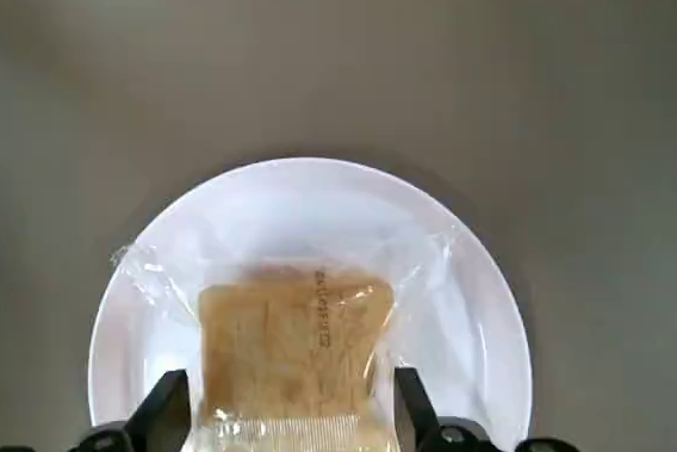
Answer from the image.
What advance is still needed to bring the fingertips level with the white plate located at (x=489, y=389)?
3.1 cm

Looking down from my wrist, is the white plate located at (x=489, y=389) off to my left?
No

